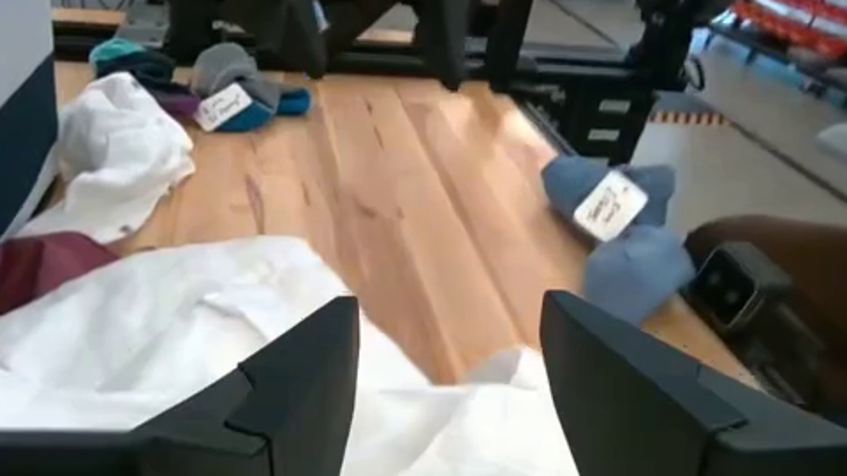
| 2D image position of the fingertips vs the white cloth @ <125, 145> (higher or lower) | lower |
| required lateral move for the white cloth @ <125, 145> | left |
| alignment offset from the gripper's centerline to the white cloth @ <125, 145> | left: 19.6 centimetres and down: 2.7 centimetres |
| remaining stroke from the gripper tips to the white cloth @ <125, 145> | 27.1 centimetres |
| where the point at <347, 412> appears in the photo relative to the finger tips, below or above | below |
